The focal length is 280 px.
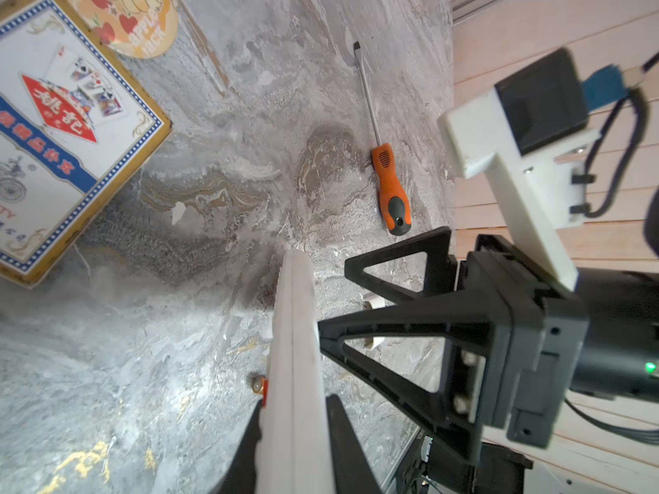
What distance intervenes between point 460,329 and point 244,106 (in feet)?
0.58

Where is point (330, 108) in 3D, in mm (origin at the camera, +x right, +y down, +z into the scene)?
(-1, -123, 268)

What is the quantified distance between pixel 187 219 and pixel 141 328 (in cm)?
6.0

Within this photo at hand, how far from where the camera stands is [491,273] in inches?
5.50

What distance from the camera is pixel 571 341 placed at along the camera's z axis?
113 millimetres

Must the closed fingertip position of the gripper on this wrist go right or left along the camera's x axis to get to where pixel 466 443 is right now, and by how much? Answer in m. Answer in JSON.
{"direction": "right", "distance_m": 0.068}

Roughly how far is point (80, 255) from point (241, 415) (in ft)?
0.45

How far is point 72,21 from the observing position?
0.10 metres

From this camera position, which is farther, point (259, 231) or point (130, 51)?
point (259, 231)

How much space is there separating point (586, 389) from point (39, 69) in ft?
0.85

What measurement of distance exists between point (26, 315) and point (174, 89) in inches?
4.88

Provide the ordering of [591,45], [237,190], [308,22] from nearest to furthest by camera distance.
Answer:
[237,190]
[308,22]
[591,45]

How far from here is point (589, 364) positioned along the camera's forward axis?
0.14 m

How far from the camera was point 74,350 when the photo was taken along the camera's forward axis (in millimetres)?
109

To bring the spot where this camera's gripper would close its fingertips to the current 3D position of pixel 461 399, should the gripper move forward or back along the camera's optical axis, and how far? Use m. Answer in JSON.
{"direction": "forward", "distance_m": 0.029}

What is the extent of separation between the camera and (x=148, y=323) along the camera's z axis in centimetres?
13.4

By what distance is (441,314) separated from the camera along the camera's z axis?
0.384 ft

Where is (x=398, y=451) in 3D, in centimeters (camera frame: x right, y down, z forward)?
(9.5, 27.3, 40.2)

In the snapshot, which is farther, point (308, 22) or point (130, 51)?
point (308, 22)

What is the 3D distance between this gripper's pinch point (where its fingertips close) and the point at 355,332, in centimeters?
5.2

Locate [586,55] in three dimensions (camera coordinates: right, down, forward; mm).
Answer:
(455, -321, 569)

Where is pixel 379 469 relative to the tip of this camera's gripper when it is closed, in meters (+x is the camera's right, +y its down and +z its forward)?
(0.073, 0.210, 0.262)

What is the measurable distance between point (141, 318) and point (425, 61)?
21.02 inches

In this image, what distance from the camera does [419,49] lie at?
1.507 feet

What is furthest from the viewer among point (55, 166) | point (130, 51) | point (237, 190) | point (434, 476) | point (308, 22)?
point (434, 476)

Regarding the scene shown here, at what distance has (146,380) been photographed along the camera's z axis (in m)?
0.13

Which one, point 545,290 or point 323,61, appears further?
point 323,61
